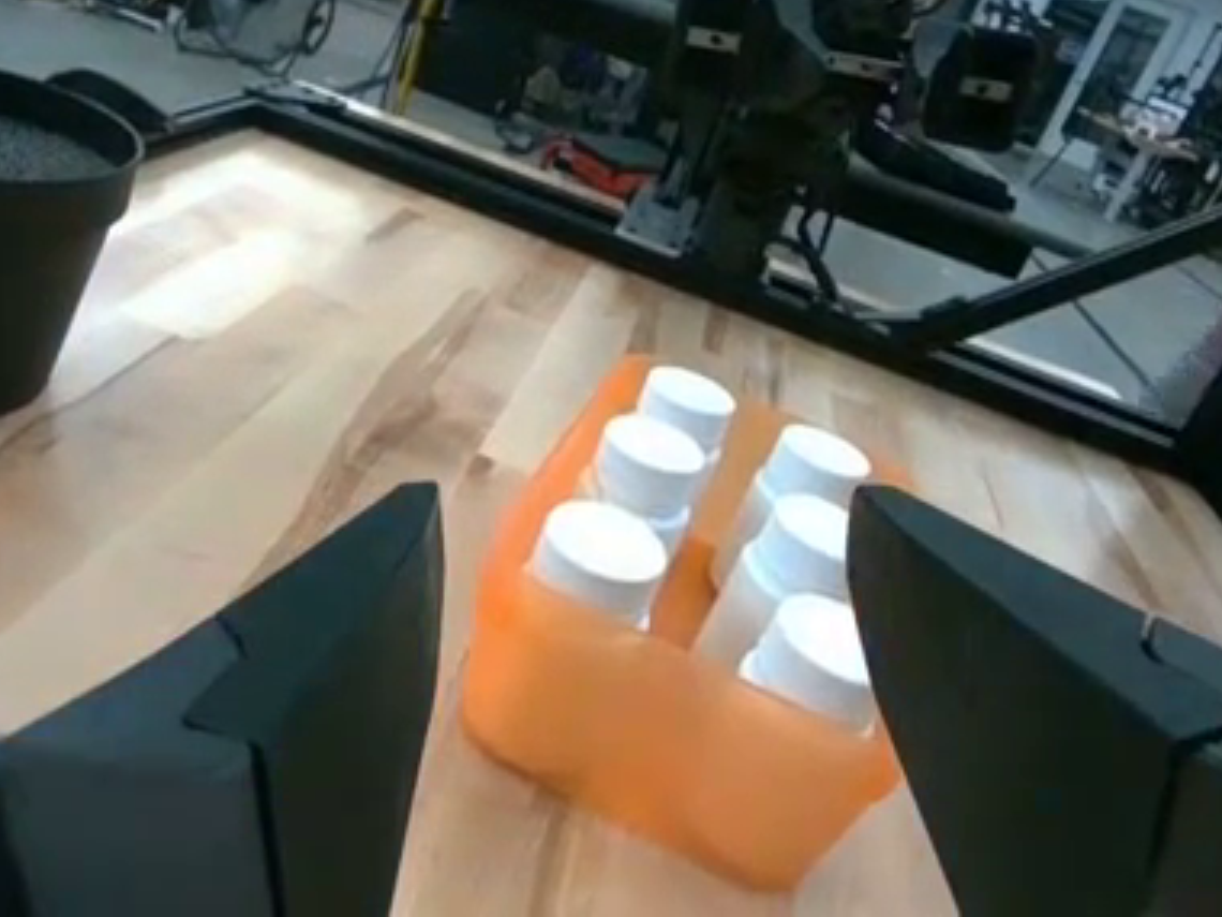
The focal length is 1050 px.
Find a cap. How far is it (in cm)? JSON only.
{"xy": [599, 558], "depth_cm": 28.4}
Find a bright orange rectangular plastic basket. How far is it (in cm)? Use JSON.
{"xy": [599, 709], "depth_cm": 28.5}
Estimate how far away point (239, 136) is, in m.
0.755
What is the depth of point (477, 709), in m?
0.306
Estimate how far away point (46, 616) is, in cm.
30.5
